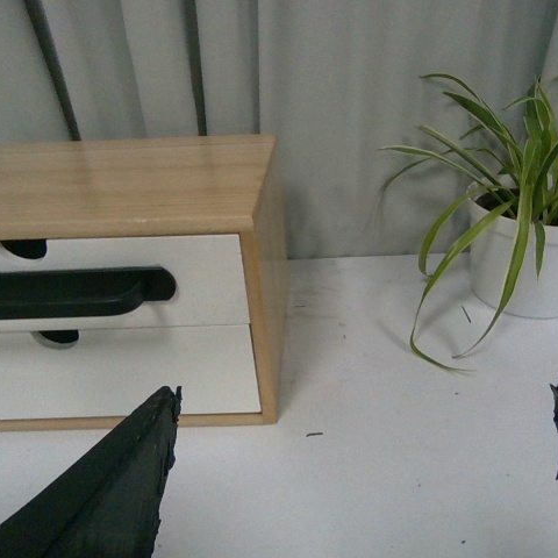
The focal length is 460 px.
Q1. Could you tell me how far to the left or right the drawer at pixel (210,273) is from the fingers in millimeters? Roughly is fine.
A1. 83 mm left

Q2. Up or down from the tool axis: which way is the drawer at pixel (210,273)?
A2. down

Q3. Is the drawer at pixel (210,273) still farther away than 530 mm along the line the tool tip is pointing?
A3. no

